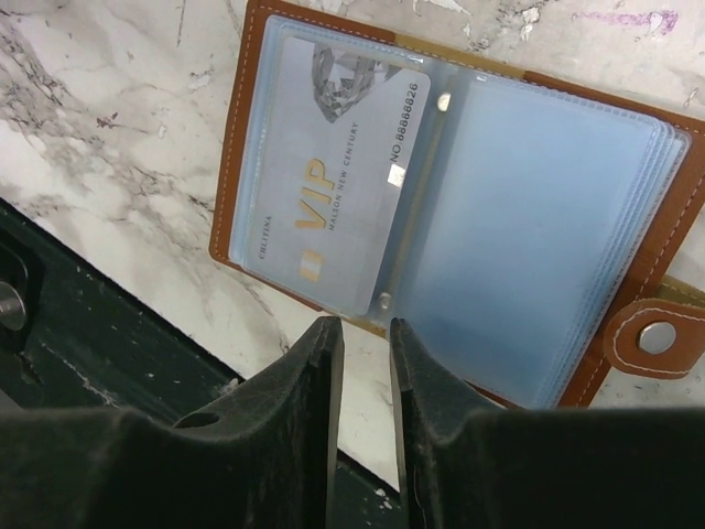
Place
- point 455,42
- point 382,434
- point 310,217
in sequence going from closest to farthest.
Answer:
point 455,42, point 310,217, point 382,434

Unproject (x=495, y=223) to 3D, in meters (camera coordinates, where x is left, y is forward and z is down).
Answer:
(-0.044, 0.145, -0.013)

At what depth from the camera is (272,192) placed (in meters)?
0.179

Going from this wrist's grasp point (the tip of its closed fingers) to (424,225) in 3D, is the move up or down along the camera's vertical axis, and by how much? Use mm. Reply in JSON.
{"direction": "up", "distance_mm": 33}

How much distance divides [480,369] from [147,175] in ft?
0.548

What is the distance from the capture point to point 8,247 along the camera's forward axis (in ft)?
0.887

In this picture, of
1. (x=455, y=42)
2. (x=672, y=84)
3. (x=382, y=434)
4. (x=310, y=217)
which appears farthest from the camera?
(x=382, y=434)

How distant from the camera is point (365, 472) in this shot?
8.28 inches

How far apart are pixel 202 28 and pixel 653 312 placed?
0.183 metres

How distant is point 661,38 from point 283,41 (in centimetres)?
11.5

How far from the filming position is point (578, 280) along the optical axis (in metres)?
0.138

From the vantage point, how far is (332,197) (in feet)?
0.554

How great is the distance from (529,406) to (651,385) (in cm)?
3.9

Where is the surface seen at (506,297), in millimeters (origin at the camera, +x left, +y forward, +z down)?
(-49, 149, 10)

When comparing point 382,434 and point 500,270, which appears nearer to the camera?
point 500,270

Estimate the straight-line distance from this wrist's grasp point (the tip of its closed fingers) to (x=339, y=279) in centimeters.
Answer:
3.1

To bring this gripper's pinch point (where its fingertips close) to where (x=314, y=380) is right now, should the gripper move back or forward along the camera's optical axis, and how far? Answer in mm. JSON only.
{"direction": "back", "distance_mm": 52}

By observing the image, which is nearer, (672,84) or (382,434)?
(672,84)

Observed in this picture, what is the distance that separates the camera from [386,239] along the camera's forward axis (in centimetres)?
16.3

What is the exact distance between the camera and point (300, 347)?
4.55 inches

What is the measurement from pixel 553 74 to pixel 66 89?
21.4 cm

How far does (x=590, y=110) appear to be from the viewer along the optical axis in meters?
0.128

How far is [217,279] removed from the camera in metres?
0.218

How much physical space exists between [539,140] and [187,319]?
17.6 centimetres

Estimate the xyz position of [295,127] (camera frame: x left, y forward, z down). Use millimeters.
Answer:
(20, 168, -48)

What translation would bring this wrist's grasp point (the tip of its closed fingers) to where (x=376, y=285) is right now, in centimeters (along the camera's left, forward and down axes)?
(-0.4, 2.1, -1.2)
